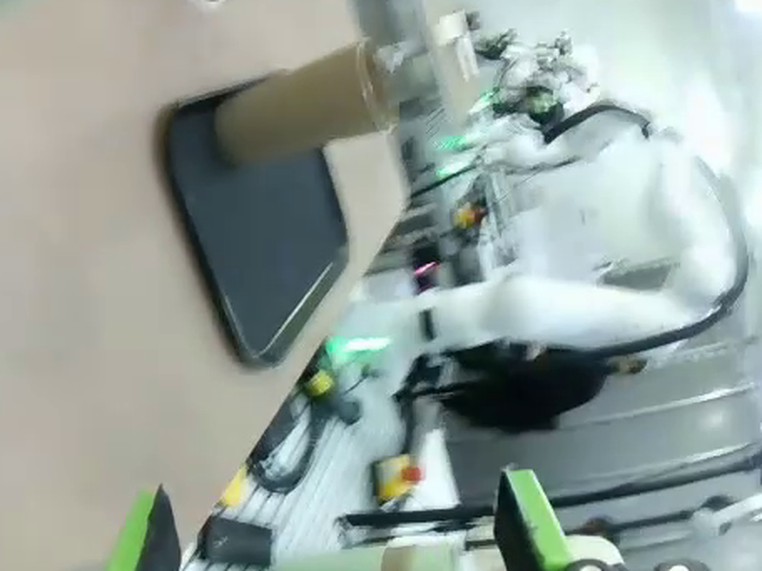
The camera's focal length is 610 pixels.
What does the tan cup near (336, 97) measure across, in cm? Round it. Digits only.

7

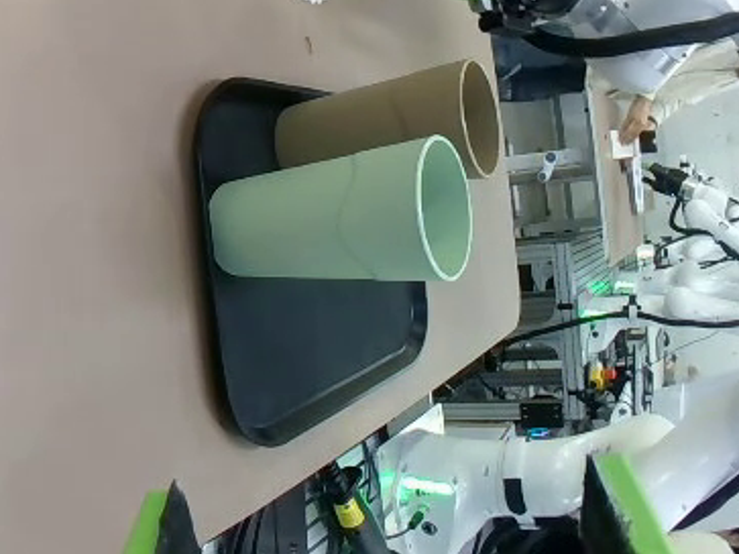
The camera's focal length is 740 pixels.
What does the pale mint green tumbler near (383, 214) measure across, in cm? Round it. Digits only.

7

